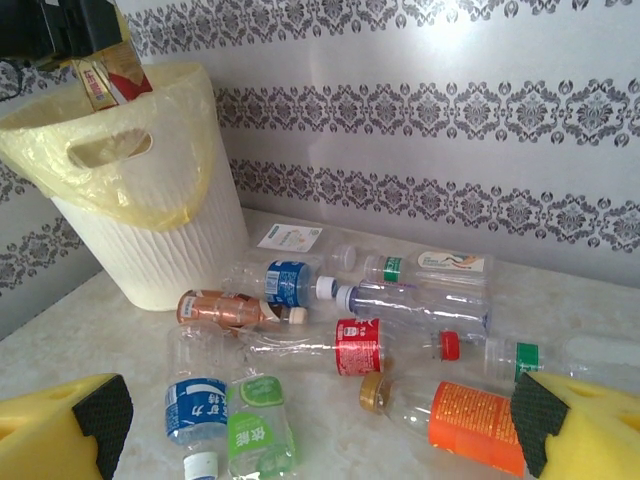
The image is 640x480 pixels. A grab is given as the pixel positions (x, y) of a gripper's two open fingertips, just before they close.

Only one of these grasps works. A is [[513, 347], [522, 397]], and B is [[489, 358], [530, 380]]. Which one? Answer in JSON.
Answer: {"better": "A", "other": "too_narrow"}

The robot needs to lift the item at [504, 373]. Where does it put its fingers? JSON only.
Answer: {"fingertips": [[474, 347], [549, 395]]}

